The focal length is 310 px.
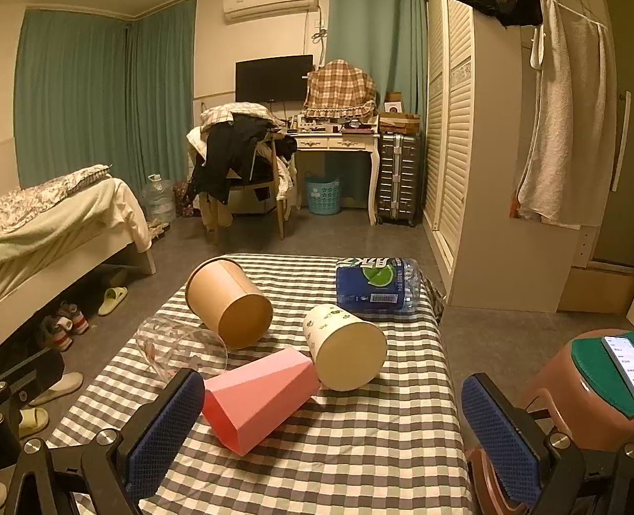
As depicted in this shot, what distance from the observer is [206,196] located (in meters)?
2.018

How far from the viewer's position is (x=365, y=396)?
0.268 m

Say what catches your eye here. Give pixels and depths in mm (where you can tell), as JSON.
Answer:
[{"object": "glass cup", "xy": [178, 347]}, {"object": "brown paper cup", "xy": [230, 303], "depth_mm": 314}, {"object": "water bottles", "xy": [377, 282]}, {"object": "brown stool", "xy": [577, 405], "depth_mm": 291}, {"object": "table", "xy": [335, 498], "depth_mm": 176}, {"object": "pink cup", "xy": [259, 400], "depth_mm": 212}]

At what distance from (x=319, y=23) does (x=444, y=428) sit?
3008 millimetres

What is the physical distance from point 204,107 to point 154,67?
0.967 metres

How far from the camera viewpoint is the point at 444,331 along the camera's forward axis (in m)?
1.141

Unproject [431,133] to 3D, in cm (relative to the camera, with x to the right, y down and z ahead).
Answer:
(85.5, -96.7, 211.8)

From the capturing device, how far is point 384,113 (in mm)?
2171

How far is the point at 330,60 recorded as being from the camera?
7.617ft

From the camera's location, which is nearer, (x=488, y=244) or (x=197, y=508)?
(x=197, y=508)

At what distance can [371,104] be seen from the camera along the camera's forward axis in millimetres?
2309

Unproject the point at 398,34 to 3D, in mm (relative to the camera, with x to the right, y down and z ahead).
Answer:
(653, -1941, 2096)

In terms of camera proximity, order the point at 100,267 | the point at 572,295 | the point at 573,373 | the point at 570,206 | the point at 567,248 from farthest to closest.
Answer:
1. the point at 100,267
2. the point at 572,295
3. the point at 567,248
4. the point at 570,206
5. the point at 573,373

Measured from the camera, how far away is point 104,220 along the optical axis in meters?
1.246

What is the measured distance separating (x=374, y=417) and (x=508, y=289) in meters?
1.266

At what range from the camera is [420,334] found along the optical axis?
13.95 inches

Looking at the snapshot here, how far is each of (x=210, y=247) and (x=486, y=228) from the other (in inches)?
66.25

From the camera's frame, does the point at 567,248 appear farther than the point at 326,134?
No
